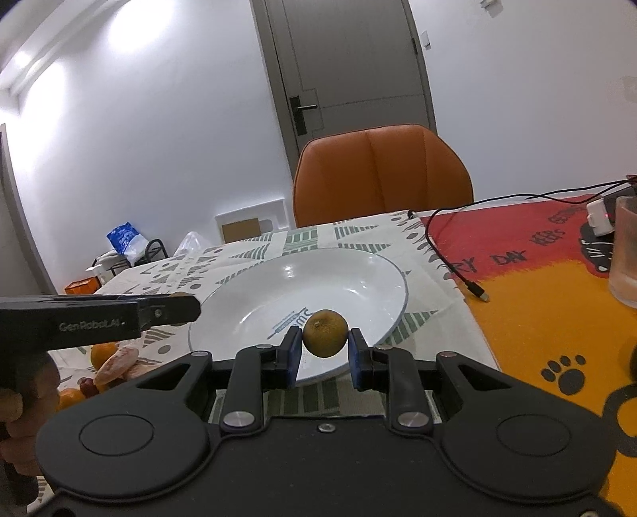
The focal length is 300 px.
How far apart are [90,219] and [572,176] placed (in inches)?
109.38

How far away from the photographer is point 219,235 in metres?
1.779

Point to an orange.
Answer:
[102,356]

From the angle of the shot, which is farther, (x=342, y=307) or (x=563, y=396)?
(x=342, y=307)

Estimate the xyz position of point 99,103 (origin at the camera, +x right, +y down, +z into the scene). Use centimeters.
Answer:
(-158.9, -111.3, 138.2)

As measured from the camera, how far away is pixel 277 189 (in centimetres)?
171.4

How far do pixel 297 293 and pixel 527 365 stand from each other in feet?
0.808

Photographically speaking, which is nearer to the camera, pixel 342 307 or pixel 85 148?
pixel 342 307

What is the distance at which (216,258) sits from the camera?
51.3cm

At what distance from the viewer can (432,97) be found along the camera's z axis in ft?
4.769

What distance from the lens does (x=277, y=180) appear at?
5.557ft

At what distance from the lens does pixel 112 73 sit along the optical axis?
51.30 inches

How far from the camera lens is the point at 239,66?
1387 mm

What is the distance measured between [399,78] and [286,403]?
1.732 m

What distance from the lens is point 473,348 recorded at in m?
0.203

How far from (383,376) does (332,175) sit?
70.6 centimetres

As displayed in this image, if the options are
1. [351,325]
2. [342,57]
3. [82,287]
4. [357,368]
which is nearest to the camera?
[357,368]

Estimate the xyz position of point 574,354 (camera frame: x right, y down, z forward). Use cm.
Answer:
(20.6, 7.7, 17.5)
